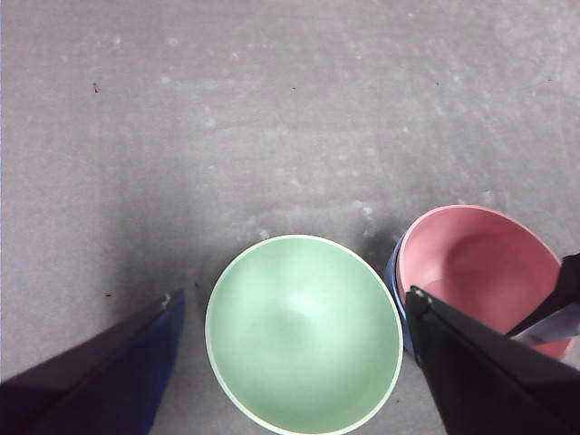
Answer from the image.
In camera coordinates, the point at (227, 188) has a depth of 0.44 m.
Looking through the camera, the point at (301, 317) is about 0.38 m away.
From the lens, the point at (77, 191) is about 0.40 m away.
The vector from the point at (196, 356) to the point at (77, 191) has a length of 0.20 m.
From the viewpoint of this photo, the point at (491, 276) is 0.41 m away.
